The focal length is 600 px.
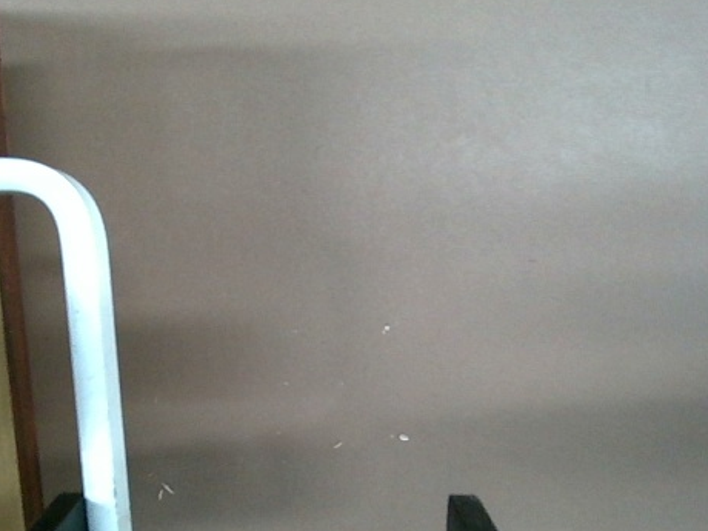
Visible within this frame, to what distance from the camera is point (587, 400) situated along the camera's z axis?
298mm

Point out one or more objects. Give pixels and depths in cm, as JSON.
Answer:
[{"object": "white handle", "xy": [97, 393], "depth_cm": 13.2}]

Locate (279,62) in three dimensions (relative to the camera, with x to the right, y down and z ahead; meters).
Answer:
(-0.035, -0.094, 0.280)

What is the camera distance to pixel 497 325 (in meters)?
0.293

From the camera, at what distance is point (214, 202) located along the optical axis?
0.922ft

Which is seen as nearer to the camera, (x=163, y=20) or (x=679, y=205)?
(x=163, y=20)

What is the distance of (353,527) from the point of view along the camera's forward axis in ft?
0.961

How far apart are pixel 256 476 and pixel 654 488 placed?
0.200 metres

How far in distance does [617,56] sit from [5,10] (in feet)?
0.932

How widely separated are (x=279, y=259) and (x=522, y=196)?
0.390 feet

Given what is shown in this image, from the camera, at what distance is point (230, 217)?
28.2cm

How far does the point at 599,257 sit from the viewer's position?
0.295 meters

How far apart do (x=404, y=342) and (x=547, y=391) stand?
75mm

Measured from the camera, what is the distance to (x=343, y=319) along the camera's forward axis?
0.944ft

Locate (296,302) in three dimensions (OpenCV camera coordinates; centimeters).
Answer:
(-2.8, 1.8, 28.6)

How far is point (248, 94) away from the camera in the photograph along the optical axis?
0.918 ft
